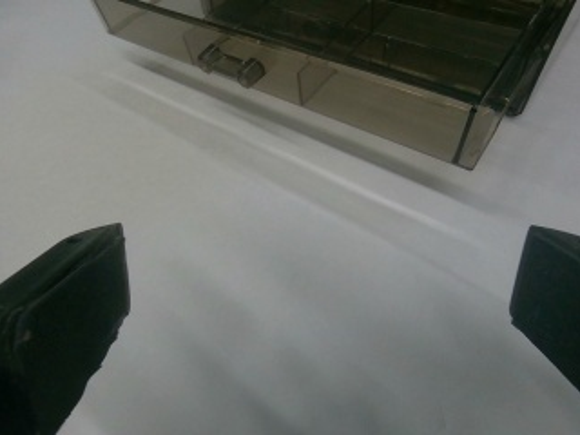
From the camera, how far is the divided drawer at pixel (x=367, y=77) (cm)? 15.1
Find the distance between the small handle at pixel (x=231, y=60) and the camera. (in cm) 18.2
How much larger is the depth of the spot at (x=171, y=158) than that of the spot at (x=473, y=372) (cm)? 7.4
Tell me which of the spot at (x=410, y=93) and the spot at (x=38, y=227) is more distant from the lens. spot at (x=38, y=227)
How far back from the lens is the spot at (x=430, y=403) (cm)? 12.6
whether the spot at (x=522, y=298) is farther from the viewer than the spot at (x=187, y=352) No.
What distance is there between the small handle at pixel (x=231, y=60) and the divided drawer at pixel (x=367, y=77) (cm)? 6.7
